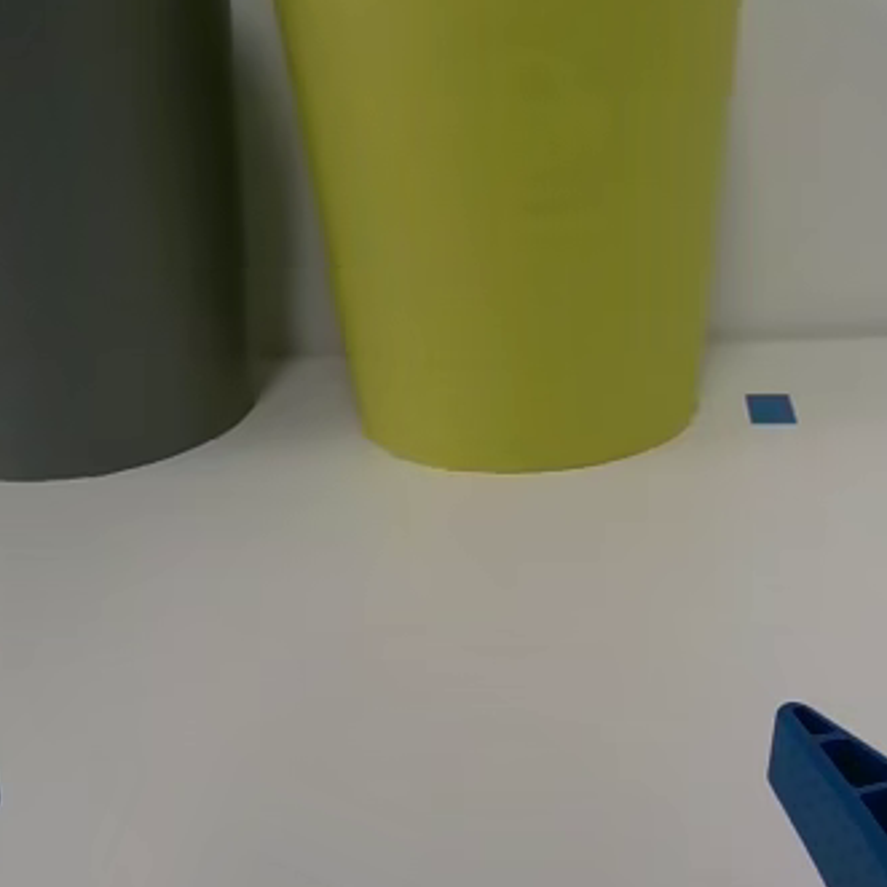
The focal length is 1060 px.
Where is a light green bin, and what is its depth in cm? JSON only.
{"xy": [510, 162], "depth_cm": 38.1}
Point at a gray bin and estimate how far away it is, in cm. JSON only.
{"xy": [44, 202], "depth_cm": 42.5}
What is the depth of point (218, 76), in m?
0.47
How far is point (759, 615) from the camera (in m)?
0.32
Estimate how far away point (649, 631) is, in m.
0.32
